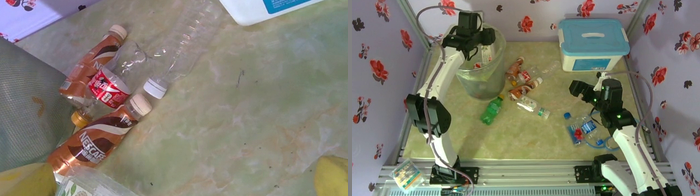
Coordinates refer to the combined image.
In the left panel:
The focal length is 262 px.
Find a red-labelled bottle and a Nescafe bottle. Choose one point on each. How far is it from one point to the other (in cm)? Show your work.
Red-labelled bottle: at (106, 89), depth: about 38.7 cm
Nescafe bottle: at (93, 144), depth: about 35.5 cm
Gap in the image plane: about 7.3 cm
Depth gap = 38.7 - 35.5 = 3.2 cm
Total distance = sqrt(gap in the image plane^2 + depth gap^2) = sqrt(7.3^2 + 3.2^2) = 8.0 cm
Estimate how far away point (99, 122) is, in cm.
37.0
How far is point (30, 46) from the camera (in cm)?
72.8
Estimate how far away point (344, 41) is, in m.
0.29
